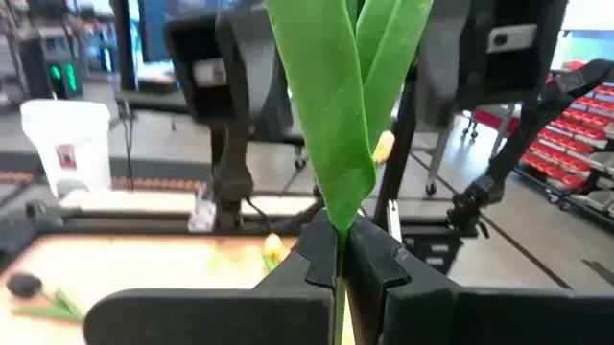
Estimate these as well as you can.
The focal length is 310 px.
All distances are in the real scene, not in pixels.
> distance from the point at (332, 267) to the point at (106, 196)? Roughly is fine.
about 868 millimetres
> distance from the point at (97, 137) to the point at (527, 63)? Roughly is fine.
about 2627 millimetres
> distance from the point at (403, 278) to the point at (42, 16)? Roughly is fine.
about 5456 millimetres
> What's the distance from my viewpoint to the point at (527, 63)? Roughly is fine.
about 148 millimetres
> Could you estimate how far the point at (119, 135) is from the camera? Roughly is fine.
about 3350 millimetres
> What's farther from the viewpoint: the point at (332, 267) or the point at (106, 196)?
the point at (106, 196)
